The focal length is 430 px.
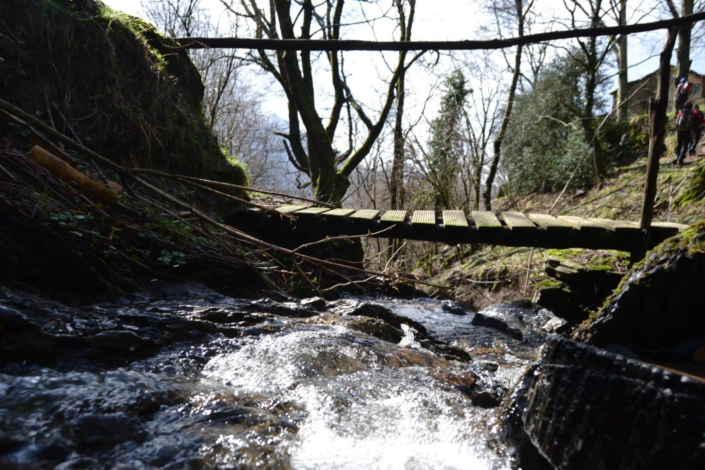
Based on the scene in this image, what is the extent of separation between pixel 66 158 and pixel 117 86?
1.43m

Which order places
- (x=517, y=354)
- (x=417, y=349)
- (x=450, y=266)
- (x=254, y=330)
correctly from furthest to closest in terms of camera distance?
(x=450, y=266), (x=517, y=354), (x=417, y=349), (x=254, y=330)

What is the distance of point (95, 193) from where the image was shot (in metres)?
3.02

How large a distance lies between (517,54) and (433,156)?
399cm

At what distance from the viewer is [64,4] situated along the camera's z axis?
4.13 meters

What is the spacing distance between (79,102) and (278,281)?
102 inches

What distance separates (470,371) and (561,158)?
1437cm

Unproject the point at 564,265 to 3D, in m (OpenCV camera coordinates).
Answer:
(2.69, 0.38, 5.39)

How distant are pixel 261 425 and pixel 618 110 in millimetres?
18776

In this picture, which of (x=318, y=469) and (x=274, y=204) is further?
(x=274, y=204)

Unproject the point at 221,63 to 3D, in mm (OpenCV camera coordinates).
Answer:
(-4079, -5341, 13273)

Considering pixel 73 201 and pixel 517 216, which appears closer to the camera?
pixel 73 201

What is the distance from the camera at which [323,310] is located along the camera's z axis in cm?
363

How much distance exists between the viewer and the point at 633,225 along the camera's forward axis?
5137 millimetres

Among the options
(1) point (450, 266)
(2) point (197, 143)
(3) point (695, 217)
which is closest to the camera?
(2) point (197, 143)

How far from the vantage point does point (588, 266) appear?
204 inches

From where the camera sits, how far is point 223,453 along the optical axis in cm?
135

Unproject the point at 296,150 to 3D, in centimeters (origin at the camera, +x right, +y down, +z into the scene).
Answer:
(-160, -242, 1224)

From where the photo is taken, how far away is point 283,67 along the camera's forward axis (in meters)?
11.1

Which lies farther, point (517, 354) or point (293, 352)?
point (517, 354)

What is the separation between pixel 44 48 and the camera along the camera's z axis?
3.98 meters

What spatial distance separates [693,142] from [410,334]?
1199 cm

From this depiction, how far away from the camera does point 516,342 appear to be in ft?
14.3
